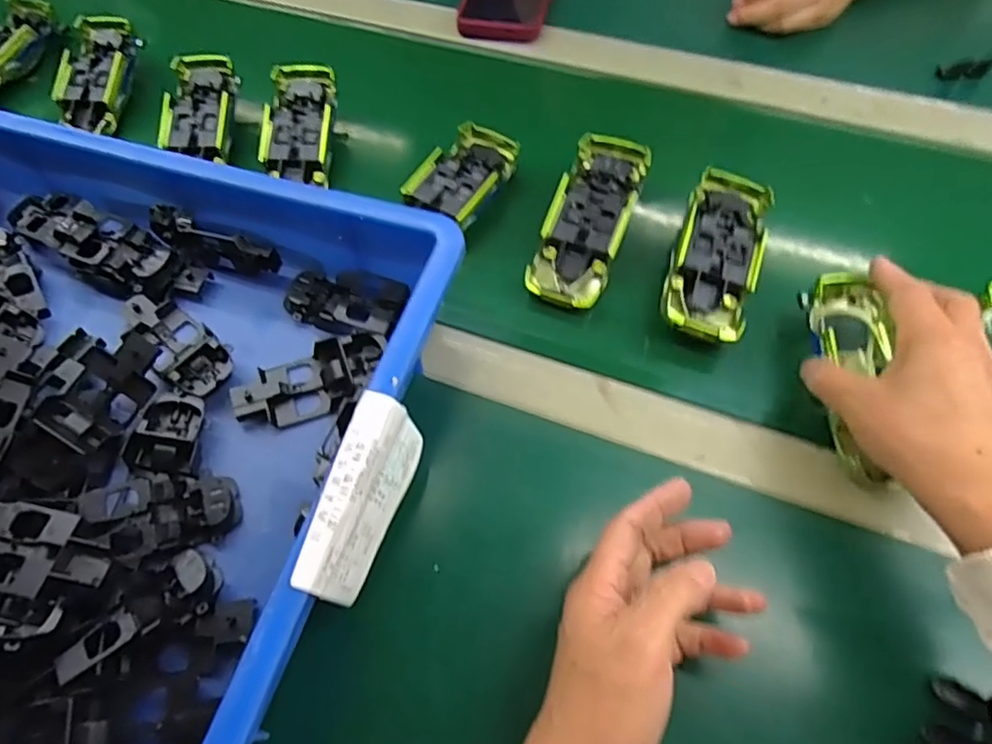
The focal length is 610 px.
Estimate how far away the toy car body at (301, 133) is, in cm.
51.1
